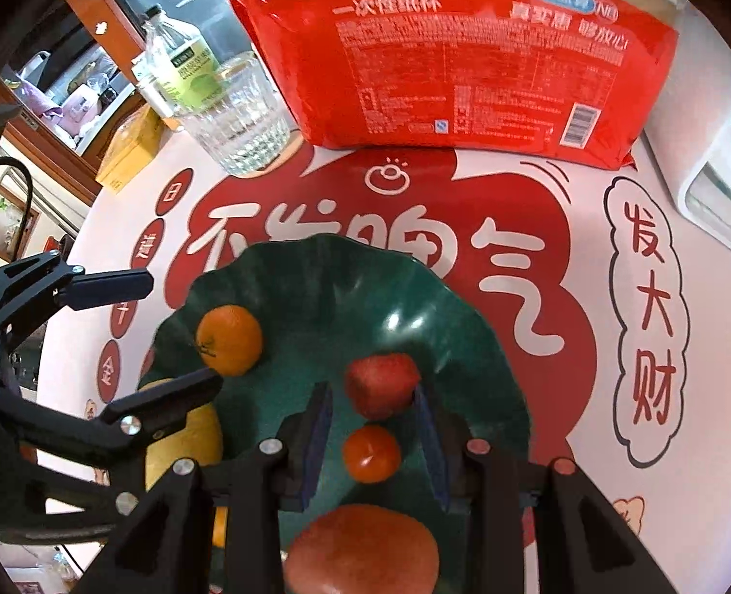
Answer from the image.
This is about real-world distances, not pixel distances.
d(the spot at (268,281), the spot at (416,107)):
146 millimetres
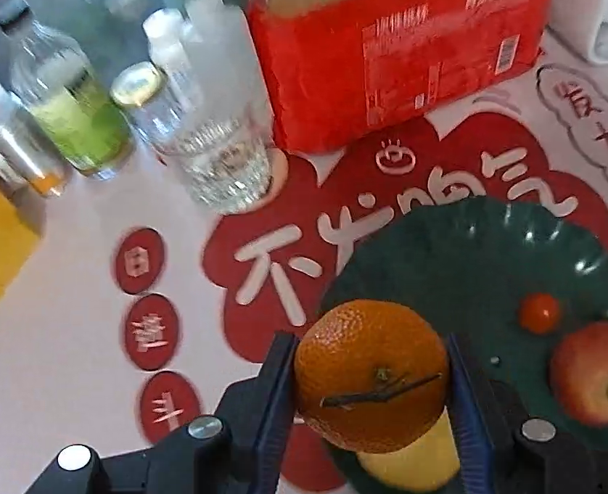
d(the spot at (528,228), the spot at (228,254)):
234 millimetres
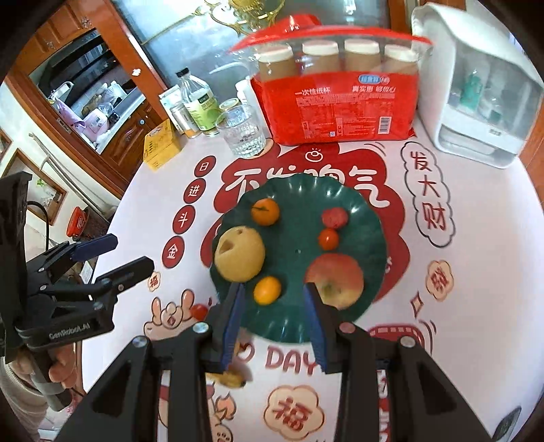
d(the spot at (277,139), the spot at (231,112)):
157 millimetres
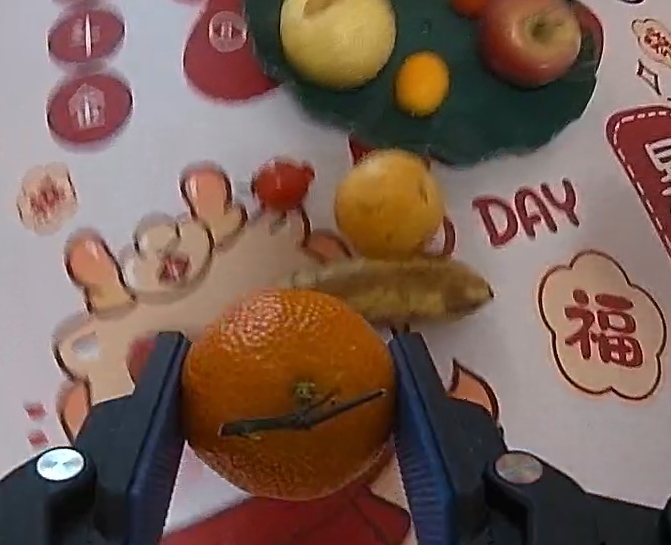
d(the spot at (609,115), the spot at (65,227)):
359 millimetres
